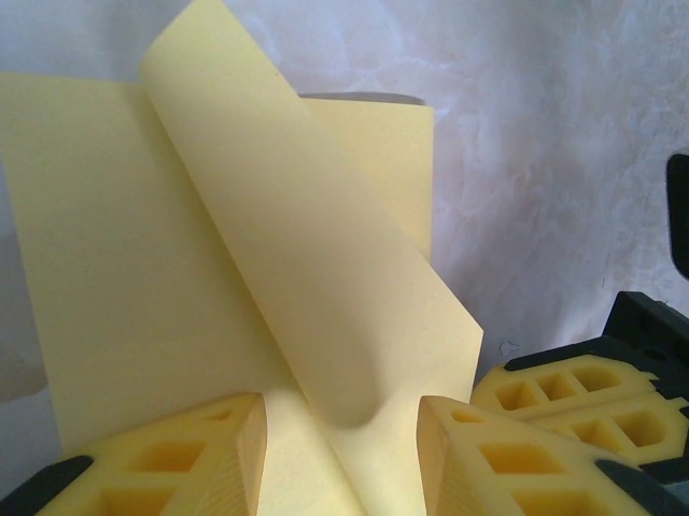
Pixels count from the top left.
The spot at pixel (x=614, y=161) is at a depth of nine inches.
Comparing the spot at pixel (x=261, y=248) and the spot at pixel (x=351, y=476), the smaller distance from the camera belongs to the spot at pixel (x=261, y=248).
The distance from the camera to the spot at pixel (x=135, y=261) comes out to three inches.
Straight-line distance, the spot at pixel (x=261, y=248) to the spot at pixel (x=351, y=476): three inches.
Relative to the camera, the spot at pixel (x=416, y=152) sits at a depth of five inches.
Taking depth into account, the spot at pixel (x=432, y=454) and the spot at pixel (x=416, y=111) are three inches apart.
